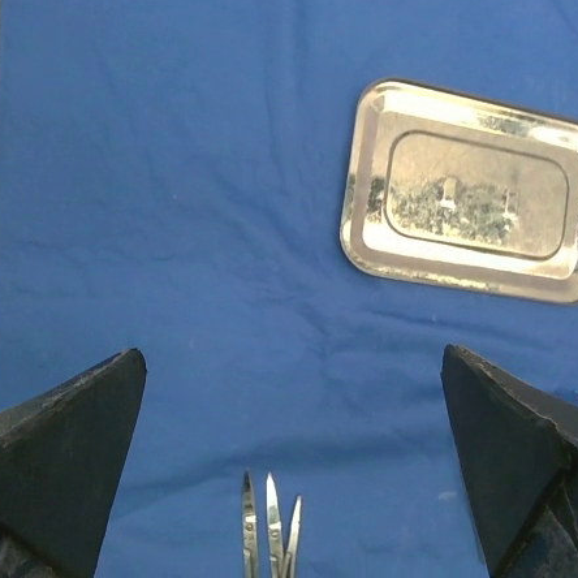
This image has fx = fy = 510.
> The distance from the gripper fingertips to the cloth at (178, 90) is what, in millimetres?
around 312 mm
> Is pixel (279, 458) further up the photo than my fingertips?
no
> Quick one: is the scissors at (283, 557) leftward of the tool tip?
yes
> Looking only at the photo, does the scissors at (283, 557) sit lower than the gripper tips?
yes
